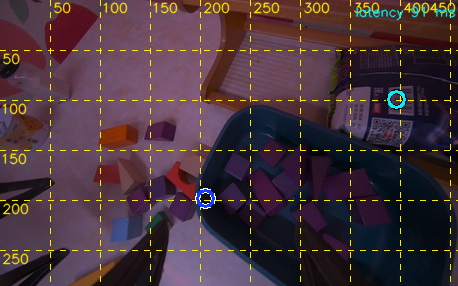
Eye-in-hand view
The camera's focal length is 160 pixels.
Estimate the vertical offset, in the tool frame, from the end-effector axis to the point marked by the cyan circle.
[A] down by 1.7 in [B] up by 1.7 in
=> B
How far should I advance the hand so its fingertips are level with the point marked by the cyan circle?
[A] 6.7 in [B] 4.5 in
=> B
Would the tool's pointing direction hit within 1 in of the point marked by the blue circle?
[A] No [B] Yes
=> A
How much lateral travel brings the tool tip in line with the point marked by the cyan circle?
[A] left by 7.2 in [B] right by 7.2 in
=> B
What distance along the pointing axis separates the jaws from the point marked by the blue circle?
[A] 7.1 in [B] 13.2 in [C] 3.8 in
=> C
